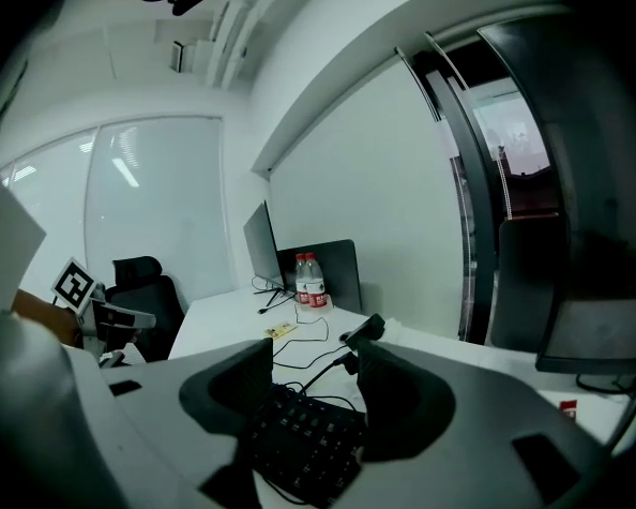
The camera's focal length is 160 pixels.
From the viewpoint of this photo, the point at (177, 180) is 92.9 centimetres away.
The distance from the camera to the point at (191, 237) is 100.1 centimetres.
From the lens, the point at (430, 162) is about 41.0 centimetres away.
